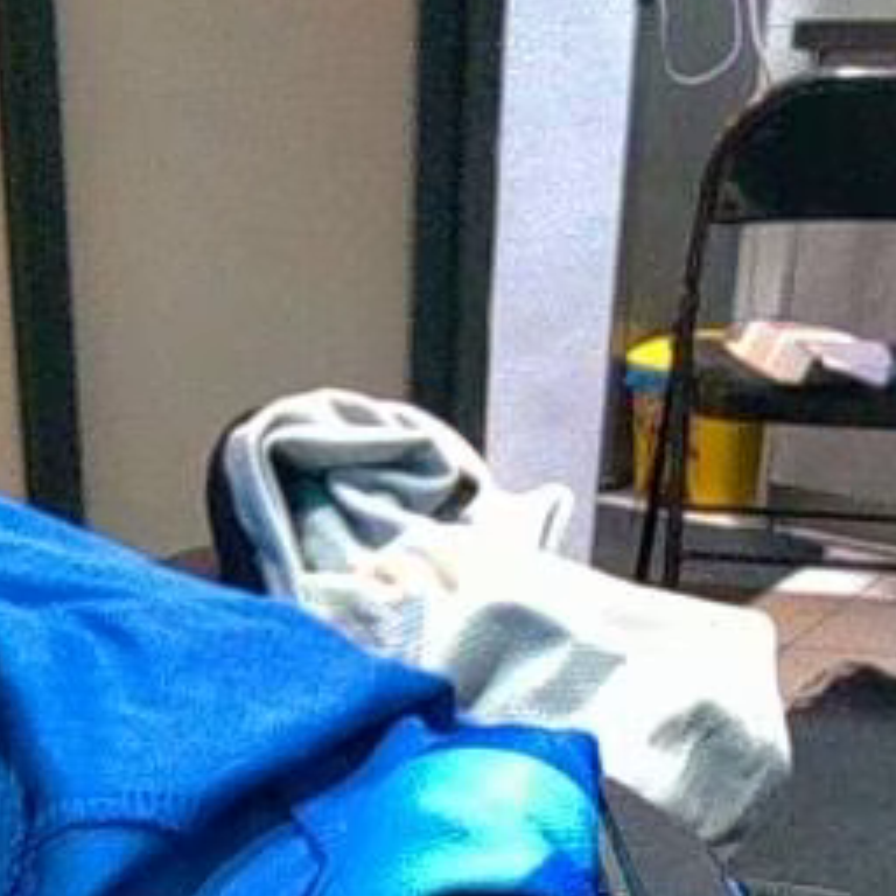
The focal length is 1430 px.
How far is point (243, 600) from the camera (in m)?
0.316
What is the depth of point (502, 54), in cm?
112.0
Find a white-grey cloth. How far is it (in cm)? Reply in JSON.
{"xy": [509, 603], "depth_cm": 34.8}
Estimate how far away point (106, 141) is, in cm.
96.6
